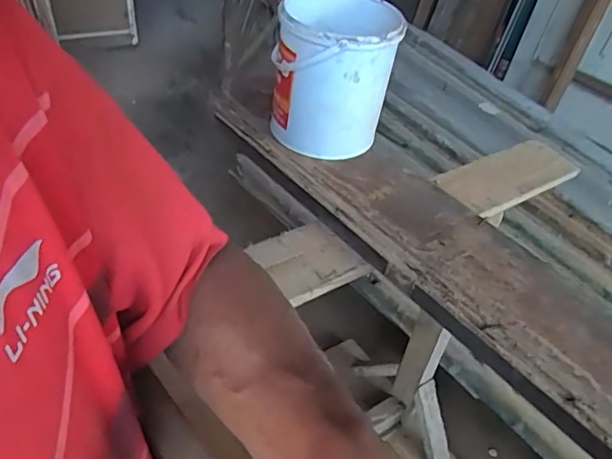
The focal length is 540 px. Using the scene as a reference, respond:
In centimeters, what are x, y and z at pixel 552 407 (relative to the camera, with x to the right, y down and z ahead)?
(27.0, 19.6, 58.8)

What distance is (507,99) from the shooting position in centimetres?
188.9

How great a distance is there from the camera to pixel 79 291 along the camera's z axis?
9.01 inches

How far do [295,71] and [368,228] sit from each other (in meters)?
0.249

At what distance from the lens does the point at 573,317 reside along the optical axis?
0.676 metres

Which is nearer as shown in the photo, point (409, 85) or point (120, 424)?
point (120, 424)

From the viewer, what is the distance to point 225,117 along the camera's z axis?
3.051 feet

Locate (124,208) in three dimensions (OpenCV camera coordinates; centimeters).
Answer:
(-9.0, -1.0, 26.5)

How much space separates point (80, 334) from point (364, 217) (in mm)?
581

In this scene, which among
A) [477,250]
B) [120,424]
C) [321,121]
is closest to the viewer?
[120,424]

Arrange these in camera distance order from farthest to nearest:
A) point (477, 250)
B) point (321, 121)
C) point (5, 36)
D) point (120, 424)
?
point (321, 121) > point (477, 250) > point (120, 424) > point (5, 36)

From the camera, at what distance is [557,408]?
1.919ft

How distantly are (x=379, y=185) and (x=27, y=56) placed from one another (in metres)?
0.646

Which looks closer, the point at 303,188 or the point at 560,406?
the point at 560,406

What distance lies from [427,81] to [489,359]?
1.471 m

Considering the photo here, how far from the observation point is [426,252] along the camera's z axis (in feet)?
2.397

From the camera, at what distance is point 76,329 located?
22.6 cm

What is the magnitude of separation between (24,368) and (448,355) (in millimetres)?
1323

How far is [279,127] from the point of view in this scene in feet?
2.892

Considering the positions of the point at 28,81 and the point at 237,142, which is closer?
the point at 28,81

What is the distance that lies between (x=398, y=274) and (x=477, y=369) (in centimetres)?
78.9

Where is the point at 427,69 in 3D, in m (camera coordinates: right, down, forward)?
(0.413, -0.538, 1.941)

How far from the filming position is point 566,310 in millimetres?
684
